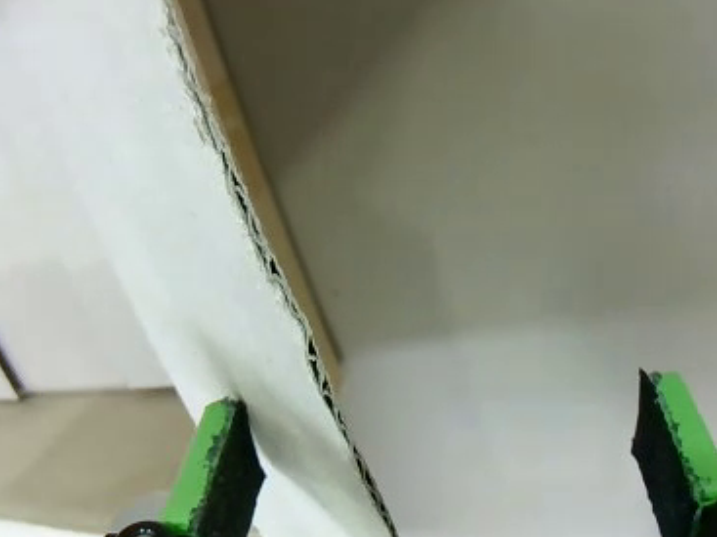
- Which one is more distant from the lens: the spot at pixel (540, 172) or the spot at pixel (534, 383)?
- I'd go with the spot at pixel (534, 383).
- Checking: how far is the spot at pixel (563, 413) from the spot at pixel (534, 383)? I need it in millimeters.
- I'd say 22 millimetres.
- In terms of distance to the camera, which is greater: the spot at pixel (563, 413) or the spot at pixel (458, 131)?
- The spot at pixel (563, 413) is the farther one.
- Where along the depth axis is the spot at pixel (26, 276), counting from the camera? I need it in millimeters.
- Somewhere near 368 millimetres.
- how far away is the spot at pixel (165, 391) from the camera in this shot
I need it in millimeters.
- That's 374 millimetres.
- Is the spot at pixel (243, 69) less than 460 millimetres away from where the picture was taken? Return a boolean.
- True
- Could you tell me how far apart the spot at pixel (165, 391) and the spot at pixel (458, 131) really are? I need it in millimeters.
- 215 millimetres
